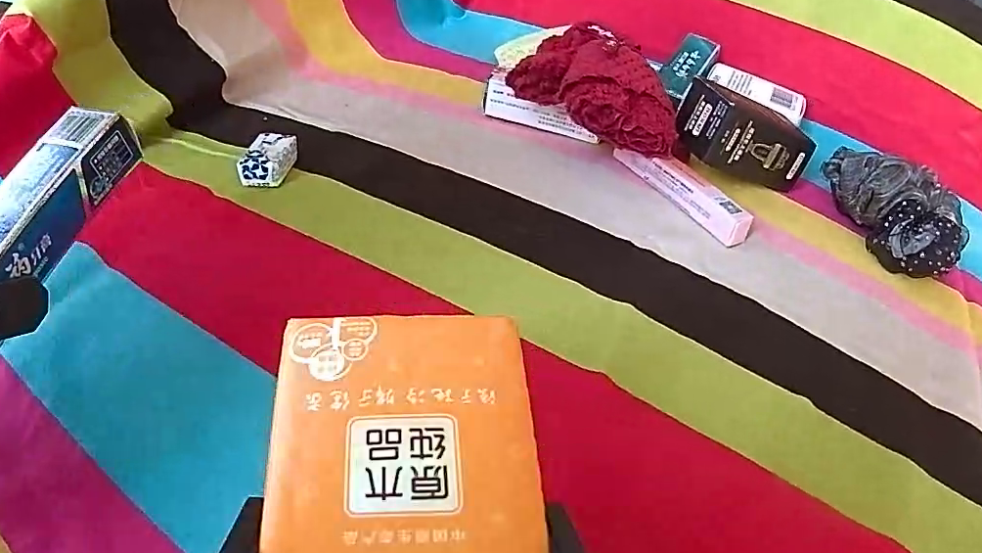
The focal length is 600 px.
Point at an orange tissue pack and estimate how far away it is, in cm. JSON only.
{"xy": [404, 533], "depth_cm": 9.9}
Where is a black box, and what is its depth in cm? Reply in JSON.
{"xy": [730, 131], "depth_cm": 26.5}
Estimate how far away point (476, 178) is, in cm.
29.0
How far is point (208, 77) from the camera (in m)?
0.33
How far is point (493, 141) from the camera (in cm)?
32.1
